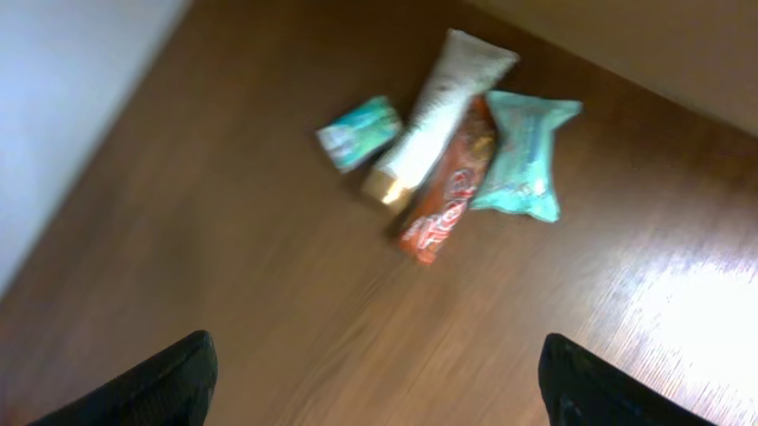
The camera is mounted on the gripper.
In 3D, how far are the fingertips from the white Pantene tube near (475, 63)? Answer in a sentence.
The gap is 0.383 meters.
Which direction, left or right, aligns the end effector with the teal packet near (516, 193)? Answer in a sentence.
I'd say right.
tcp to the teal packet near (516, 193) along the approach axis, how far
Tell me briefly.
0.286 meters or so.
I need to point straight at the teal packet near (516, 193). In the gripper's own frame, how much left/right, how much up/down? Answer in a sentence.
Shift 0.139 meters to the right and 0.071 meters down.
